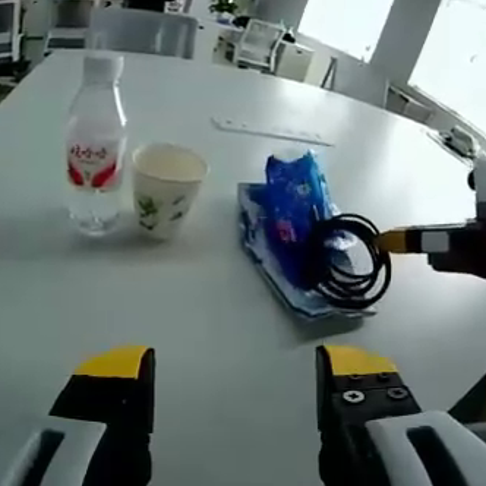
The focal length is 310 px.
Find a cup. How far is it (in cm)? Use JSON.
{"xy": [170, 201], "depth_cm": 27.6}
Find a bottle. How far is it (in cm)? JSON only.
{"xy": [95, 135], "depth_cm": 22.2}
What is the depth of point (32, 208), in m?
0.289
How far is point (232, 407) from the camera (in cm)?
19.8
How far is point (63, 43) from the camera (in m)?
1.958
